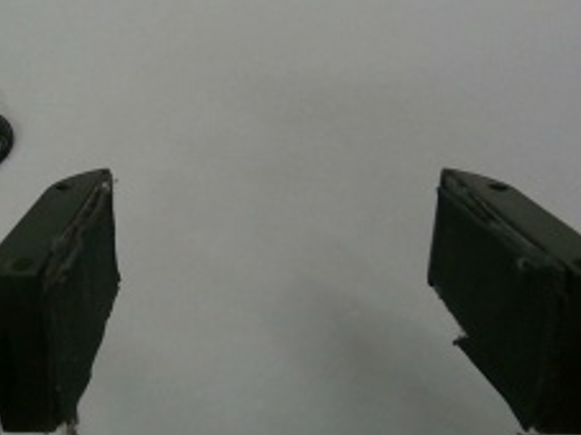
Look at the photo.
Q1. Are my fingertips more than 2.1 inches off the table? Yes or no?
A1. No.

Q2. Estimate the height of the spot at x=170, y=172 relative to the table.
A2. About 0.0 inches.

